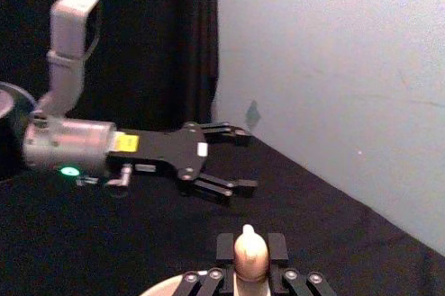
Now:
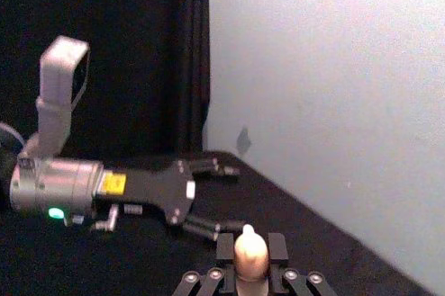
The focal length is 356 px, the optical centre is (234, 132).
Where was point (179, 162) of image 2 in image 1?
[191, 123]
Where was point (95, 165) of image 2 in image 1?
[108, 126]
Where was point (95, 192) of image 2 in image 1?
[109, 151]
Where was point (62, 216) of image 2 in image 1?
[76, 173]
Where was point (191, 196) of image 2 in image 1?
[203, 156]
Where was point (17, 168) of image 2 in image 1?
[30, 126]
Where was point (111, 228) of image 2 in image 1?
[124, 184]
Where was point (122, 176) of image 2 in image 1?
[135, 136]
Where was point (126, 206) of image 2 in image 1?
[139, 165]
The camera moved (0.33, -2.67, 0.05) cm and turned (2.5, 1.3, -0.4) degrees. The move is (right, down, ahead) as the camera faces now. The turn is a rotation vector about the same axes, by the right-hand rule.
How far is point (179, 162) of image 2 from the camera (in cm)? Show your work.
In image 1: (191, 123)
Lens distortion: small
Without the rotation = (191, 123) rotated by (-2.5, -1.3, 0.4) degrees = (183, 138)
Shift in y = 138 - 162 = -24 px
Pixels from centre = 138 - 132 = 6 px
Depth = (focal length × move down - pixels from centre × move ahead) / shift = (356 × (-2.67) - 6 × 0.05) / (-24) = (-950.52 - 0.3) / (-24) = -950.82 / (-24) = 39.6 cm
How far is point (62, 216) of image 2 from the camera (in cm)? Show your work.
In image 1: (76, 173)
Lens distortion: small
Without the rotation = (76, 173) rotated by (-2.5, -1.3, 0.4) degrees = (65, 188)
Shift in y = 188 - 216 = -28 px
Pixels from centre = 188 - 132 = 56 px
Depth = (focal length × move down - pixels from centre × move ahead) / shift = (356 × (-2.67) - 56 × 0.05) / (-28) = (-950.52 - 2.8) / (-28) = -953.32 / (-28) = 34.0 cm
